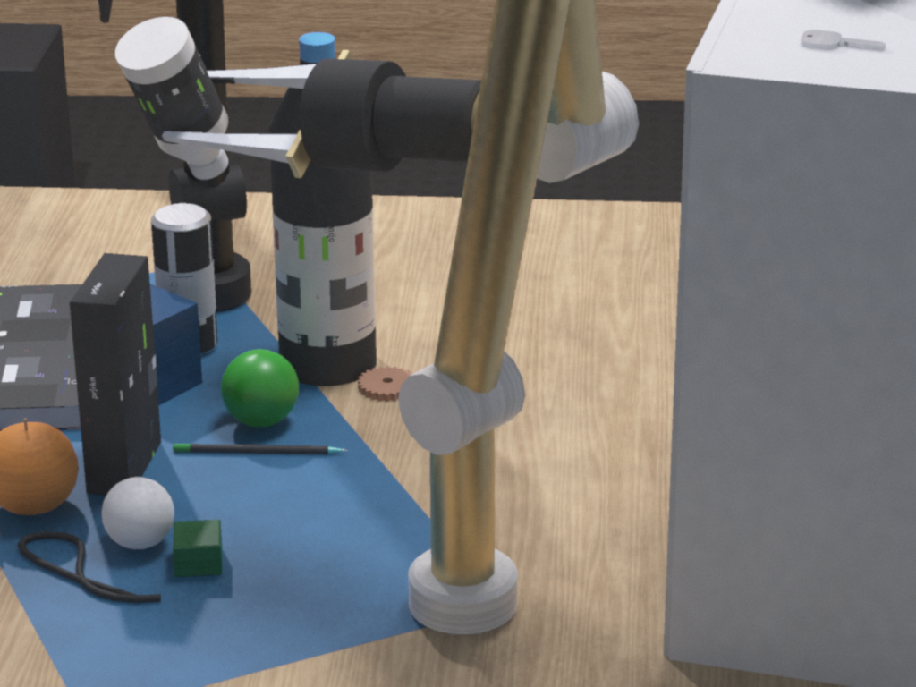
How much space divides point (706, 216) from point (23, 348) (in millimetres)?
795

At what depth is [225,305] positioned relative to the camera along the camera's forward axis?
233.0cm

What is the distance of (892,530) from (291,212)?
2.125ft

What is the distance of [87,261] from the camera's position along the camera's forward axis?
243.3cm

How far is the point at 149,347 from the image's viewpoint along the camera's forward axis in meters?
2.061

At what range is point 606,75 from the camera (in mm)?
1777

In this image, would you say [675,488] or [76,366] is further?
[76,366]

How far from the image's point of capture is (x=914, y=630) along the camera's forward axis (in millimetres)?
1765

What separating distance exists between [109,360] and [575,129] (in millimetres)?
467

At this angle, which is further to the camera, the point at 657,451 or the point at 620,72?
the point at 620,72

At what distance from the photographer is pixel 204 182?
2283 mm

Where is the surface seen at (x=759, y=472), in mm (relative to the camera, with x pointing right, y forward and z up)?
(211, 1740, -91)

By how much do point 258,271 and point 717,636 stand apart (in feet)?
2.516

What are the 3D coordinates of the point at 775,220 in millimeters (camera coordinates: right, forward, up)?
(211, 1649, 82)

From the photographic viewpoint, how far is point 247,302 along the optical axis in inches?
92.61

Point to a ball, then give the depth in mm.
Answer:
(259, 388), 2100 mm

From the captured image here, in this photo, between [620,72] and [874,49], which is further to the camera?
[620,72]

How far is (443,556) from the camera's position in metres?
1.850

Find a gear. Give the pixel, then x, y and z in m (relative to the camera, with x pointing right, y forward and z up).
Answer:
[383, 383], at (-0.066, 2.195, -0.035)
